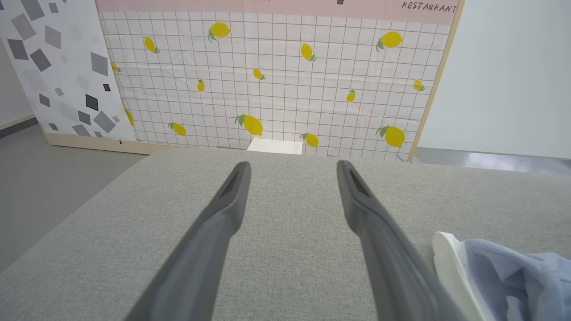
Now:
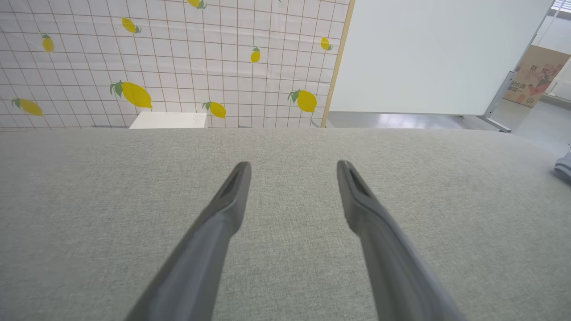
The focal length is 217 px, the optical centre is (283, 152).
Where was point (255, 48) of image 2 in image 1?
[351, 90]
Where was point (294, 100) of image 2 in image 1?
[382, 135]
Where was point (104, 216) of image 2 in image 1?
[289, 205]
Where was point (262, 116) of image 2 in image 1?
[350, 148]
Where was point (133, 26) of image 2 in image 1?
[260, 74]
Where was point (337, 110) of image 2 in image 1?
[427, 146]
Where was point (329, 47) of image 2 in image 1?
[421, 88]
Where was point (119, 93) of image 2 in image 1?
[241, 123]
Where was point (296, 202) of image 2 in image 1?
[415, 216]
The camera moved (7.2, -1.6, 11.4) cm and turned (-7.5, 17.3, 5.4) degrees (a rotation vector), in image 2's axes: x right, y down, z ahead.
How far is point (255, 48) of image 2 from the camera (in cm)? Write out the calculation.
In image 1: (351, 90)
Lens distortion: small
With the camera's turn undone = (351, 90) rotated by (7.5, -17.3, -5.4) degrees = (278, 58)
Parallax in x = 278 − 255 = 23 px
Pixels from centre = 278 − 283 = -5 px
Depth = (focal length × move right − pixels from centre × move ahead) ÷ parallax = (217 × 7.2 − (-5) × 11.4) ÷ 23 = (1562.4 − (-57)) ÷ 23 = 1619.4 ÷ 23 = 70.4 cm
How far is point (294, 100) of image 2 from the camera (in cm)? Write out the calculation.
In image 1: (382, 135)
Lens distortion: small
With the camera's turn undone = (382, 135) rotated by (7.5, -17.3, -5.4) degrees = (309, 103)
Parallax in x = 309 − 294 = 15 px
Pixels from centre = 309 − 283 = 26 px
Depth = (focal length × move right − pixels from centre × move ahead) ÷ parallax = (217 × 7.2 − 26 × 11.4) ÷ 15 = (1562.4 − 296.4) ÷ 15 = 1266 ÷ 15 = 84.4 cm
